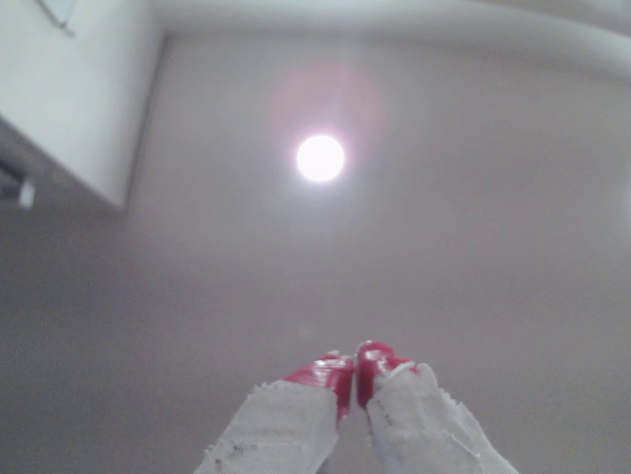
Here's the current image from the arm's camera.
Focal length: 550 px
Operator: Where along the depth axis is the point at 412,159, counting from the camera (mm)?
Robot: 763 mm.
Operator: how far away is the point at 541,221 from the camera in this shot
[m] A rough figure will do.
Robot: Somewhere near 0.73 m.
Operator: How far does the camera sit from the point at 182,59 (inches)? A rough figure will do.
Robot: Around 32 in.
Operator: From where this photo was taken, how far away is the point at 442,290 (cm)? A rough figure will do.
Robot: 72 cm from the camera.
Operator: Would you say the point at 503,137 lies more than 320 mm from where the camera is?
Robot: yes
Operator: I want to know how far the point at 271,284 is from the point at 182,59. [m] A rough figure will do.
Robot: The distance is about 0.40 m.
